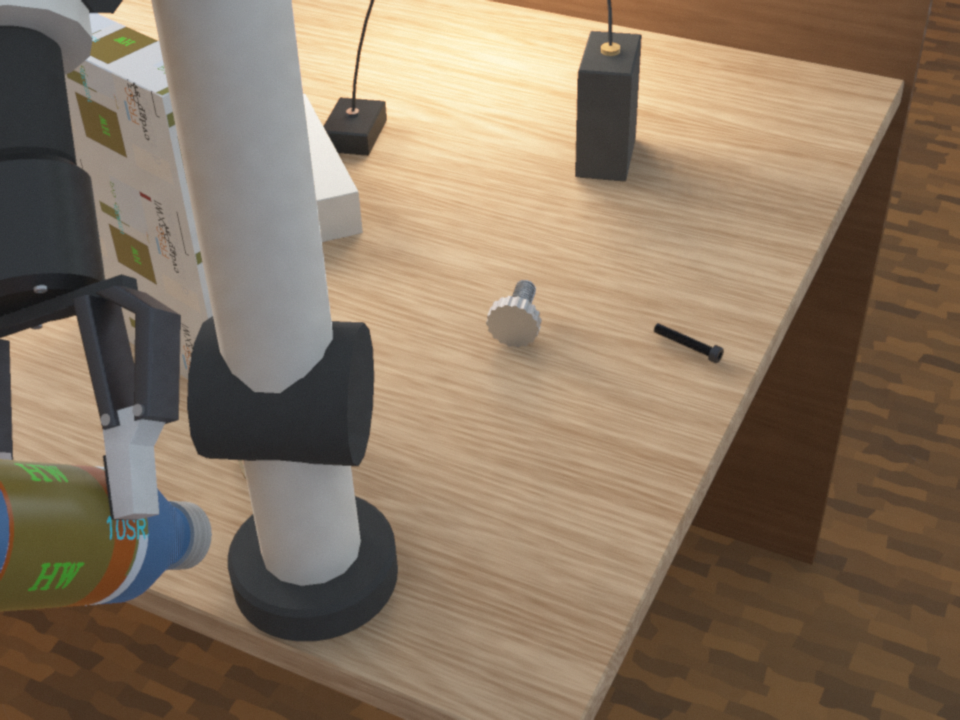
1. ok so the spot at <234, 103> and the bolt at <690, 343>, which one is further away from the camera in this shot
The bolt at <690, 343>.
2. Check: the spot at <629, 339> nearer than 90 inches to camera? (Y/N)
Y.
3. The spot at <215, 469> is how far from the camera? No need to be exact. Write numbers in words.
Forty-two inches.
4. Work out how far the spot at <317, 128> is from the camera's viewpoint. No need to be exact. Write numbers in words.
Fifty-four inches.
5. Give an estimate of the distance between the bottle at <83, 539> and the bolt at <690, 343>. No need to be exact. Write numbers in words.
Thirty inches.
